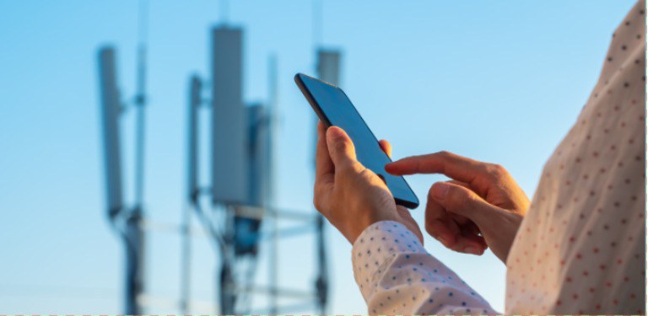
The smartphone is at a depth of 125.0 centimeters.
The segment joining the smartphone @ 357,131 and pixel 647,171 has a length of 47.1 centimeters.
The estimated distance from pixel 612,185 to pixel 585,159 is 2.2 centimeters.
